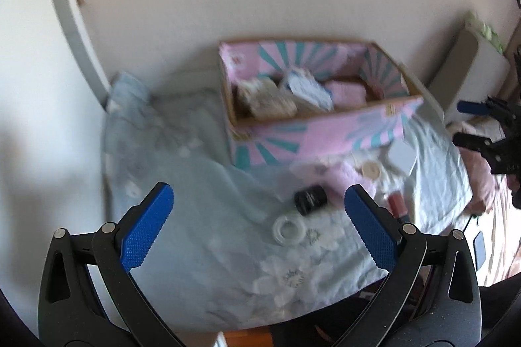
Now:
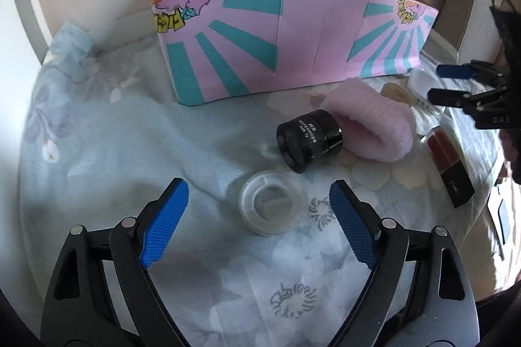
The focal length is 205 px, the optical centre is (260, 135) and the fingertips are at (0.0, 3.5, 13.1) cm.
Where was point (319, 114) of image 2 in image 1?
[316, 187]
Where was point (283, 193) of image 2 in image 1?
[294, 225]
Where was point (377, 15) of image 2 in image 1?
[368, 118]
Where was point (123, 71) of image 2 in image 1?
[184, 128]
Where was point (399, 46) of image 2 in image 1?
[385, 128]
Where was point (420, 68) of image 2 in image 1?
[401, 138]
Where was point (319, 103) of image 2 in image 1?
[320, 170]
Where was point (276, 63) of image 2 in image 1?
[298, 150]
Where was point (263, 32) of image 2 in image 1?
[293, 139]
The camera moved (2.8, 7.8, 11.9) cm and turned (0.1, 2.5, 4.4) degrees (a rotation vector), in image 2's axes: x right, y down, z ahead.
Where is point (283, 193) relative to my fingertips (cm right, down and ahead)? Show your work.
In image 1: (294, 225)
Lens distortion: too large to triangulate
Depth by eye ≈ 13.1 cm
Right of the camera = (x - centre x) × depth / focal length = (283 - 260) × 13.1 / 205 = 1.5 cm
Down from the camera = (y - centre y) × depth / focal length = (193 - 135) × 13.1 / 205 = 3.7 cm
Offset = (right, down, depth) - fingertips = (1.5, 3.7, 13.1) - (0.0, 3.5, 13.1) = (1.5, 0.2, 0.0) cm
If I closed now, would that point be between the fingertips? yes
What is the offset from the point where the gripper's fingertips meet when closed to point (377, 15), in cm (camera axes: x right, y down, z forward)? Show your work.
In image 1: (368, 118)
Lens distortion: too large to triangulate
Depth by eye ≈ 14.3 cm
Right of the camera ≈ 10.9 cm
Down from the camera ≈ -11.1 cm
Offset = (right, down, depth) - fingertips = (10.9, -11.1, 14.3) - (0.0, 3.5, 13.1) = (10.9, -14.6, 1.2) cm
If I closed now, would that point be between the fingertips? no
